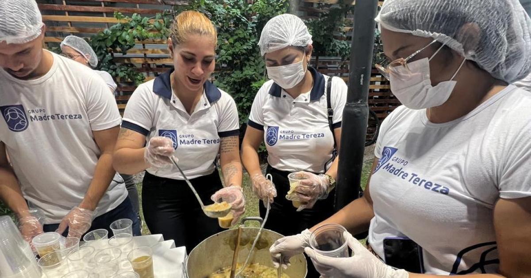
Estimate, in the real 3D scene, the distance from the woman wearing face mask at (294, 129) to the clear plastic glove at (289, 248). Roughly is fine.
47 centimeters.
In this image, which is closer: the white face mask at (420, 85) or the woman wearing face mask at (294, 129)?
The white face mask.
